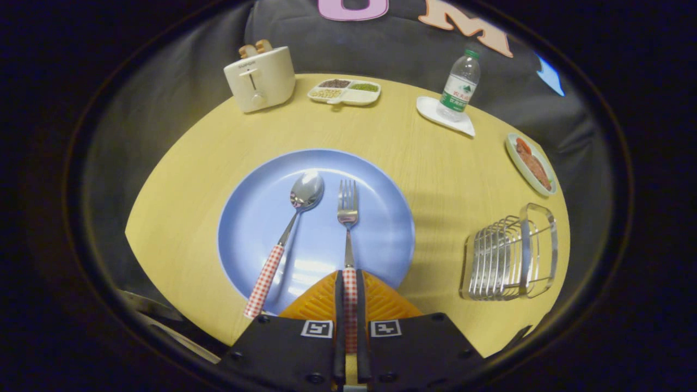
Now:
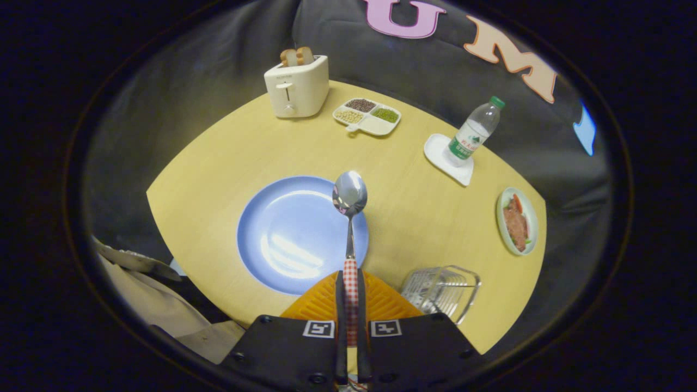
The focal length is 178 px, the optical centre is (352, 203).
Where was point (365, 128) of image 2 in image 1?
[348, 99]
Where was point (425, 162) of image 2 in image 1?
[423, 121]
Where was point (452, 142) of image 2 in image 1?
[443, 98]
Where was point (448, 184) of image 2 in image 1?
[457, 138]
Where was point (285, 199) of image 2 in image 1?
[277, 186]
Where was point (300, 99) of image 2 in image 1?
[268, 84]
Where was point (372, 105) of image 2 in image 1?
[347, 82]
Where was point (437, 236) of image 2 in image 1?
[473, 191]
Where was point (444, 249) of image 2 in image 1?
[485, 203]
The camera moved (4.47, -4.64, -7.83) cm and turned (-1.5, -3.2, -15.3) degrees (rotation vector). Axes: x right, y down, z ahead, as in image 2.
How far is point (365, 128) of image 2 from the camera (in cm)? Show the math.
Same point in image 1: (348, 99)
Lens distortion: too large to triangulate
Depth by eye ≈ 39.0 cm
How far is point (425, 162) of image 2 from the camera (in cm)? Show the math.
Same point in image 1: (423, 121)
Lens distortion: too large to triangulate
Depth by eye ≈ 37.3 cm
